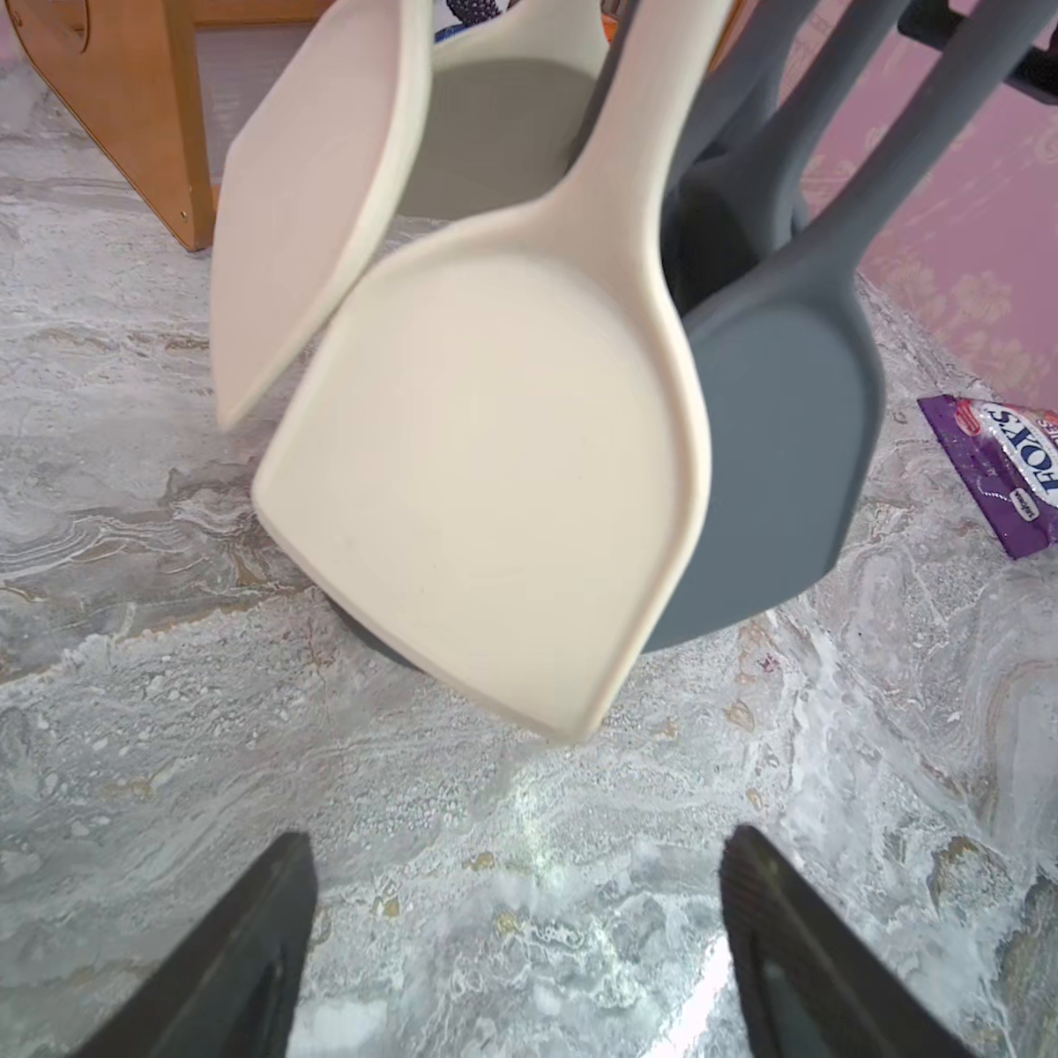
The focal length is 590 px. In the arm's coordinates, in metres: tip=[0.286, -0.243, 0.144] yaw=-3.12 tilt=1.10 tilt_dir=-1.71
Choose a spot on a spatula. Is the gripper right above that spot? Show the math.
Spatula: at (482, 479)
Spot straight below the gripper: (396, 908)
Error right in the picture ≈ -0.011 m, ignoring height (the point only appears right of the landing spot because of the viewpoint)
Error up in the picture ≈ 0.064 m
Picture right, in the arm's axes = (cos(yaw), sin(yaw)) = (cos(-3.12), sin(-3.12)) = (-1.000, -0.022)
Picture up, in the arm's axes = (-sin(yaw), cos(yaw)) = (0.022, -1.000)
Move = error right * picture right + error up * picture up = -0.011 * (-1.000, -0.022) + 0.064 * (0.022, -1.000) = (0.012, -0.064) m
New position = tip + move = (0.286, -0.243) + (0.012, -0.064) = (0.298, -0.307) m
Distance to move = sqrt(0.012^2 + (-0.064)^2) = 0.065 m
Lined up (within 0.02 m)? 0.065 >= 0.02, so no
